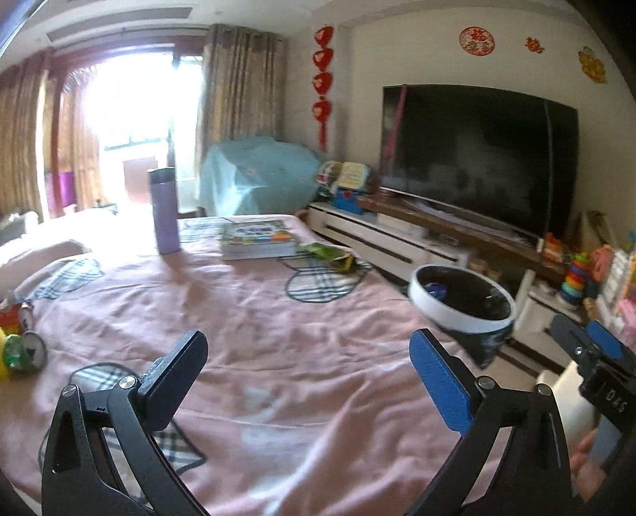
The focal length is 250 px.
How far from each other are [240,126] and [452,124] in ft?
6.593

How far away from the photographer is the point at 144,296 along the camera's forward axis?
338mm

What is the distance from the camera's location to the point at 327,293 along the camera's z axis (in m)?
0.390

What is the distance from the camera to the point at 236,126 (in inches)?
85.79

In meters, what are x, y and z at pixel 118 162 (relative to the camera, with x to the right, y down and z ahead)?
(-2.675, -1.409, 2.510)

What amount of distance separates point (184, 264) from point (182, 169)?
7.135 ft

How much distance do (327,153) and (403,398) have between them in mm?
1997

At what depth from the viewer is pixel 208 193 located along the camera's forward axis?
206.3 centimetres

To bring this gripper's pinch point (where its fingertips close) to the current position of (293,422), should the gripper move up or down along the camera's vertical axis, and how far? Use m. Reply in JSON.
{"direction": "down", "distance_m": 0.108}

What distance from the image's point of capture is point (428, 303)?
1.051 ft

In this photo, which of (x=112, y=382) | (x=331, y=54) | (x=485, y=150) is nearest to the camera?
(x=112, y=382)

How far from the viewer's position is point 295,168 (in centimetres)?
179.2

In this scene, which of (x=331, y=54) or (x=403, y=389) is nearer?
(x=403, y=389)

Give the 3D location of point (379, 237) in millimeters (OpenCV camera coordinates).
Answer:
(420, -138, 1368)

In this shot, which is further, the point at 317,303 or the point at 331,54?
the point at 331,54

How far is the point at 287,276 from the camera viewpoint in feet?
1.421

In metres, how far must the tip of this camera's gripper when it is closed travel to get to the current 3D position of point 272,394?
0.129

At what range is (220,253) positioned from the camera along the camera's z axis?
1.663ft

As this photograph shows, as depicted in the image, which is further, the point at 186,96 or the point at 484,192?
the point at 186,96

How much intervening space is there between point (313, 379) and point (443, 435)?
0.484 feet

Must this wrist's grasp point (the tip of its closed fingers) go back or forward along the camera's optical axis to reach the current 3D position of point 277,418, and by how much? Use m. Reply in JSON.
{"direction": "forward", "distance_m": 0.057}

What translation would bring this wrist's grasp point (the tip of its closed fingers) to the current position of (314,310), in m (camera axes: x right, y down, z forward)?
(0.011, 0.036, 0.217)

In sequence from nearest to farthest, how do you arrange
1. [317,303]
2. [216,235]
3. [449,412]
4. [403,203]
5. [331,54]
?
1. [449,412]
2. [317,303]
3. [216,235]
4. [403,203]
5. [331,54]

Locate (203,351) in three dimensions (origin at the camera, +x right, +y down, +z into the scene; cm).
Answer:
(-4.6, 4.0, 9.9)

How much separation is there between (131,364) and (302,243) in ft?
1.445

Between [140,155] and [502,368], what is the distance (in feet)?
14.049

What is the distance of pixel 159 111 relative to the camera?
2574mm
